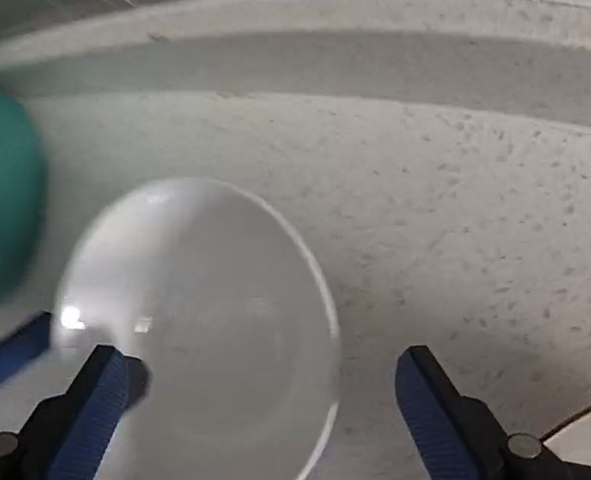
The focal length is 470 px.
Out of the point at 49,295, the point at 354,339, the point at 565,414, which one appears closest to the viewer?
the point at 565,414

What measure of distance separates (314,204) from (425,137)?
55 millimetres

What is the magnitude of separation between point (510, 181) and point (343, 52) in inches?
3.19

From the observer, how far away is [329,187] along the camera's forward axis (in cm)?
19.7

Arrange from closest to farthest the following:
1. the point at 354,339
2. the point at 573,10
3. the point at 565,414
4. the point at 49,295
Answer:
the point at 573,10
the point at 565,414
the point at 354,339
the point at 49,295

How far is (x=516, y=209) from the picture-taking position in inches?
6.39

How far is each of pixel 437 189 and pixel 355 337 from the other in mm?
67

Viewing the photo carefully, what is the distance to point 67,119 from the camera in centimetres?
28.3

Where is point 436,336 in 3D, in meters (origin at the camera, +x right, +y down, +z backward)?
(0.054, 0.037, -0.170)

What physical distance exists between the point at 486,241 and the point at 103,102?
23.8 centimetres

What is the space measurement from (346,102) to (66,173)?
18.8cm

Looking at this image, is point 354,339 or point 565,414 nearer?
point 565,414

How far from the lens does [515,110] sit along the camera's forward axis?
16.4cm

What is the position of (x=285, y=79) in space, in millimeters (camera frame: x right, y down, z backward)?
(-4, -72, -201)

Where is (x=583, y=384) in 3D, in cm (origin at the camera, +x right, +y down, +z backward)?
(10.7, 5.4, -14.2)

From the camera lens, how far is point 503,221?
16.4 cm

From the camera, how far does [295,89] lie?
0.674 feet

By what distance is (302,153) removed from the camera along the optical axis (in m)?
0.205

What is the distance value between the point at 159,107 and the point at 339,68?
0.117 meters

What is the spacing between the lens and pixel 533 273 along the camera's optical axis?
0.157 m

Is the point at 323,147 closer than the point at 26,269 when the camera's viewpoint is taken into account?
Yes

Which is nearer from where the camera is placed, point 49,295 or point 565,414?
point 565,414

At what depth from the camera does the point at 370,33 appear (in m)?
0.152
